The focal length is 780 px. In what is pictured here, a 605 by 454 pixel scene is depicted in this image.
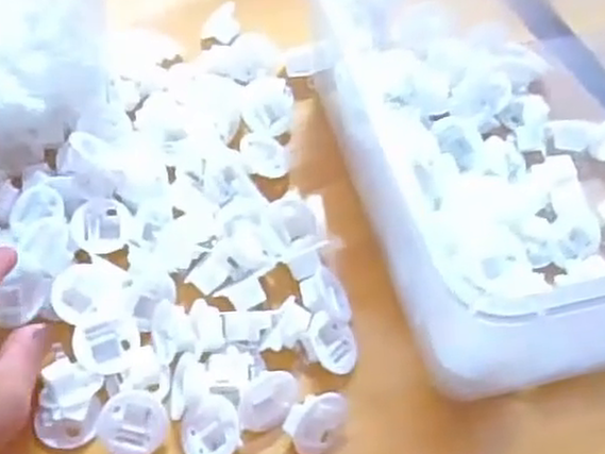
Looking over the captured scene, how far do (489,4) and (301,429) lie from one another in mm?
357

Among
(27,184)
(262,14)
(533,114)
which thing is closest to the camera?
(27,184)

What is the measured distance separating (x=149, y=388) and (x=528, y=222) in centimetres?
22.5

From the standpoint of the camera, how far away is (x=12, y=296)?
1.351 ft

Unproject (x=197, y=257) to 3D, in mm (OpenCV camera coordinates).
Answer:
(-60, 18, 443)

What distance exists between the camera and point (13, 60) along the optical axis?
0.443m

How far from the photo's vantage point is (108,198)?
1.437 ft

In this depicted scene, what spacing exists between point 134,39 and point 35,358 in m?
0.253

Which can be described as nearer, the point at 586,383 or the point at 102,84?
the point at 586,383

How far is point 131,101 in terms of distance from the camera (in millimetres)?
488

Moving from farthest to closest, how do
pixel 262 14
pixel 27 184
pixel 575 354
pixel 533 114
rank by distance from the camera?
pixel 262 14 → pixel 533 114 → pixel 27 184 → pixel 575 354

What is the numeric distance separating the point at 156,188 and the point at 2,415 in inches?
6.22

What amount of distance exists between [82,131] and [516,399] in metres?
0.281

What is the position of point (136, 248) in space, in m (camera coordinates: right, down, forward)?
(-0.092, 0.012, 0.432)

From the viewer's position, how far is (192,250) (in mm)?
445

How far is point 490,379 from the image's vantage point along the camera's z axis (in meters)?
0.367

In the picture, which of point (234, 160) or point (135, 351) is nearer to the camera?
point (135, 351)

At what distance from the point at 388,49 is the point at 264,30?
0.414 feet

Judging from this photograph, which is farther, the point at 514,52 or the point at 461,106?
the point at 514,52

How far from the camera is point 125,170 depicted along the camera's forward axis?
0.444 meters

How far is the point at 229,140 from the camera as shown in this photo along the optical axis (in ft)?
1.589

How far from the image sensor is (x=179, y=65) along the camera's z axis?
0.526 meters

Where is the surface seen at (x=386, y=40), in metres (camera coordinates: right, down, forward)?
(0.051, -0.113, 0.475)
